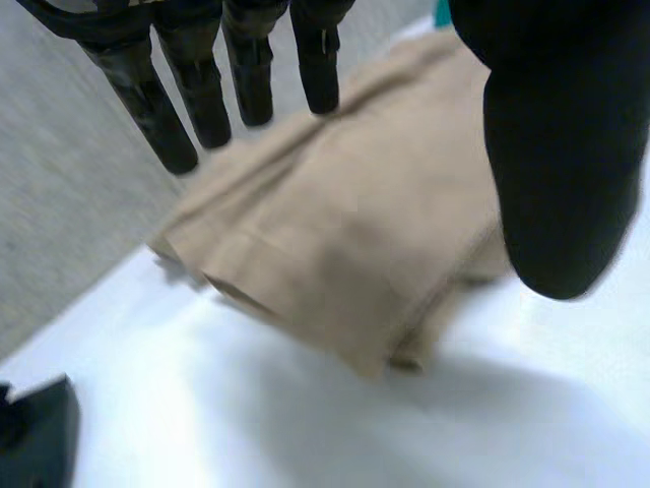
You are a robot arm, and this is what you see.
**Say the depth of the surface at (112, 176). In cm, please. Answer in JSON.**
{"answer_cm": 53.4}

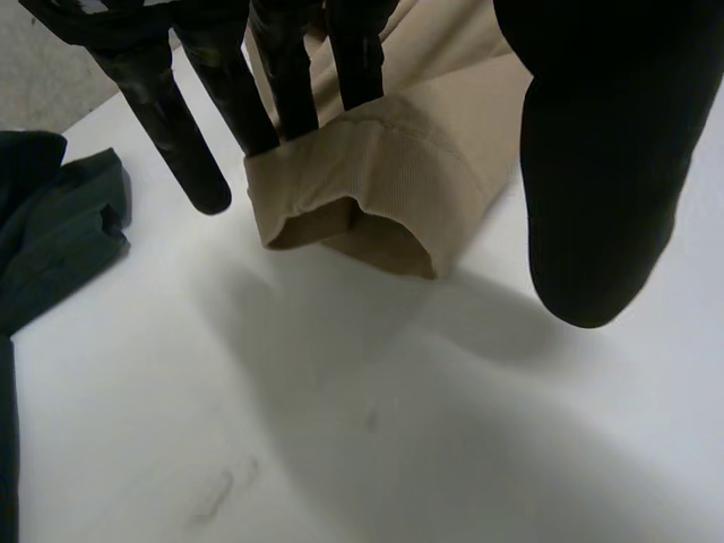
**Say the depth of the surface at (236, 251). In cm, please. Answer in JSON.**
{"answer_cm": 21.3}

